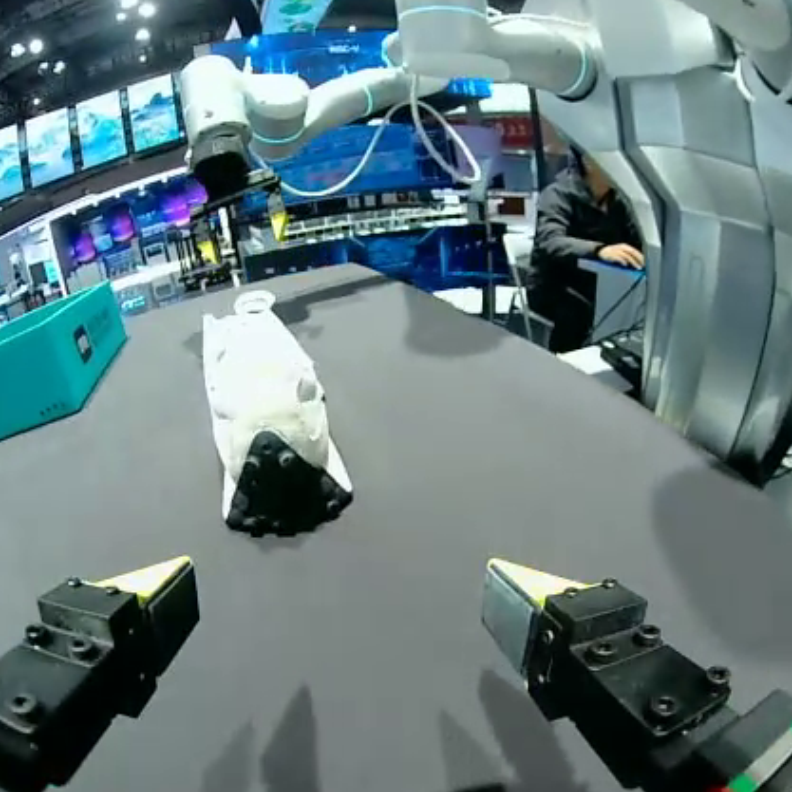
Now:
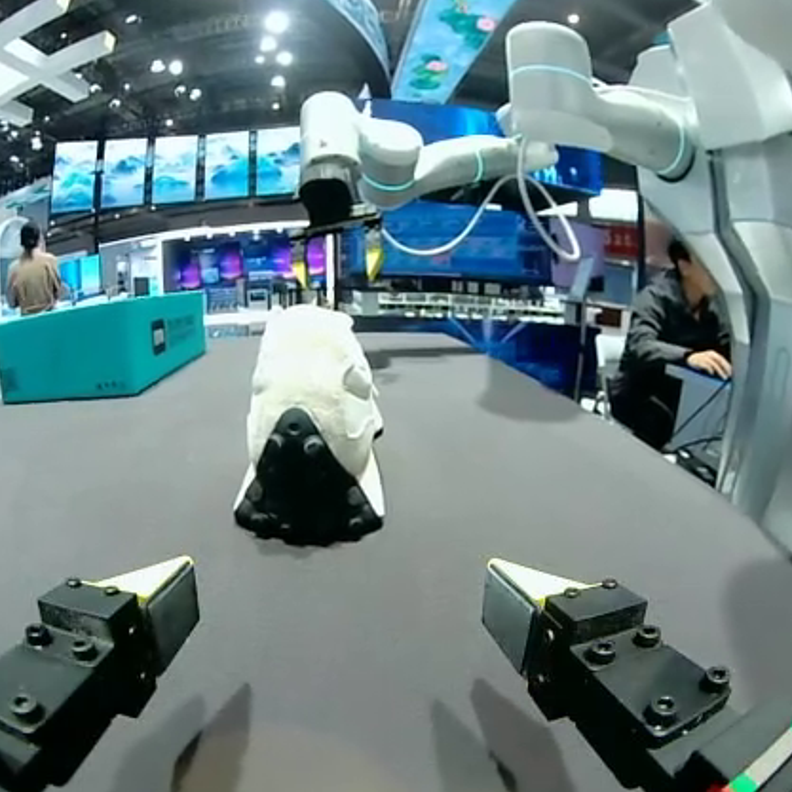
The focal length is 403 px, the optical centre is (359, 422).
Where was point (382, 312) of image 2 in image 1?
[284, 245]
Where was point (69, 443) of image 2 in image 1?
[38, 485]
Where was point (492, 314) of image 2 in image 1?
[394, 225]
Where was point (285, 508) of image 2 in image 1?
[270, 508]
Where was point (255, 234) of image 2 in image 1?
[140, 190]
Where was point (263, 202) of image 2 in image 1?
[143, 156]
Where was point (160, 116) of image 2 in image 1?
[26, 98]
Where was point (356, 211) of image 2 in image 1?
[253, 178]
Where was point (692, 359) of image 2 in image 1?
[603, 253]
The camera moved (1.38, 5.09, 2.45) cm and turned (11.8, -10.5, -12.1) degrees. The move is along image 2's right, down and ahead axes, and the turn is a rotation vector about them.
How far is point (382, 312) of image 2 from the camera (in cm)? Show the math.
In image 1: (284, 245)
Lens distortion: too large to triangulate
Depth by eye ≈ 270.2 cm
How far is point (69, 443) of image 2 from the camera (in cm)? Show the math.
In image 1: (38, 485)
Lens distortion: too large to triangulate
Depth by eye ≈ 35.3 cm
